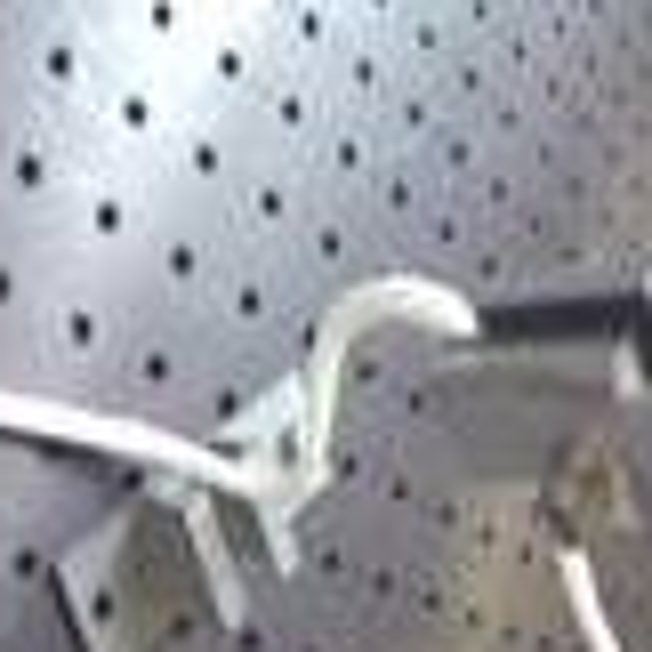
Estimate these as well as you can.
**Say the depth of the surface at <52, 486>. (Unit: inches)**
Around 8.3 inches.

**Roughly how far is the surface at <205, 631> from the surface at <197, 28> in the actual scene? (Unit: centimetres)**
About 13.4 centimetres apart.

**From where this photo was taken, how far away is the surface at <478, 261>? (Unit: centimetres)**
31.8 centimetres, roughly.

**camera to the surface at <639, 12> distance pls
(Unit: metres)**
It's about 0.409 metres away.

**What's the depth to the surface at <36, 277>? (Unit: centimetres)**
The surface at <36, 277> sits about 21.1 centimetres away.

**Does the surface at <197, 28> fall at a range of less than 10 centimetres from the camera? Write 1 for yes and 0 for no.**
0

